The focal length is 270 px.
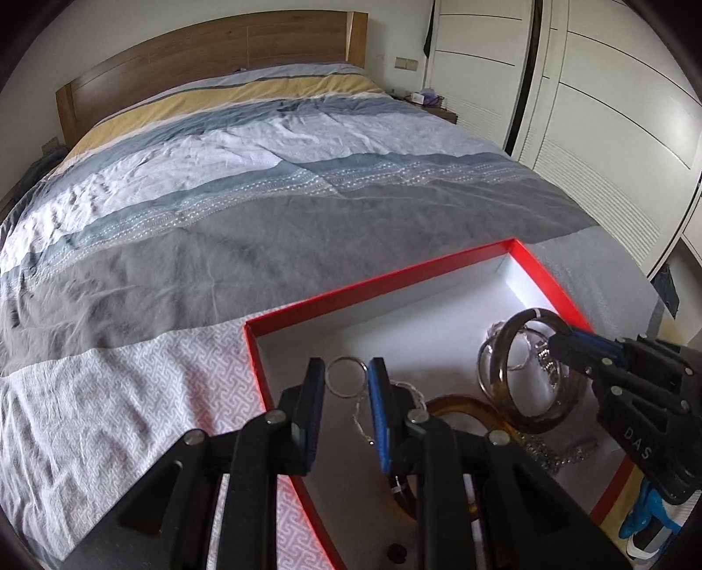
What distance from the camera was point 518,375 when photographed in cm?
15.1

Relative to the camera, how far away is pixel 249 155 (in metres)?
0.374

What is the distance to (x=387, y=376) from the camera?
101mm

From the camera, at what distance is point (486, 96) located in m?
1.015

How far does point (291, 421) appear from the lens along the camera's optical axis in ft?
0.250

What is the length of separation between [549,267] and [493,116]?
1.363 meters

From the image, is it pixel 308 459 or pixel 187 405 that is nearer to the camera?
pixel 308 459

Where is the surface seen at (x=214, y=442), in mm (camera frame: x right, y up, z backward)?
(-41, -45, -67)

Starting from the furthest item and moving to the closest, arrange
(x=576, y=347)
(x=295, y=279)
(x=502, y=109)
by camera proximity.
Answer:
(x=502, y=109), (x=295, y=279), (x=576, y=347)

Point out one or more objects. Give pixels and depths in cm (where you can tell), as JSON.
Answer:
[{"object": "thin silver ring", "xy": [347, 377]}, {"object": "striped duvet cover", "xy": [272, 176], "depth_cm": 31.7}]

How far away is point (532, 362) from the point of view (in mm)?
156

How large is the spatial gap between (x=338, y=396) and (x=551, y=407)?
0.144 m

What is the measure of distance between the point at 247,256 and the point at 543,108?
4.550 ft

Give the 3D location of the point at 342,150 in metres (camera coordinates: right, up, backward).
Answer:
(-0.007, 0.233, -0.387)

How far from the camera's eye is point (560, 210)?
1.076 ft

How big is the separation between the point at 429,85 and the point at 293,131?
1565 mm

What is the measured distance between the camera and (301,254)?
0.214 m

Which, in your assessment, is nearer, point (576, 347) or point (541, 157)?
point (576, 347)
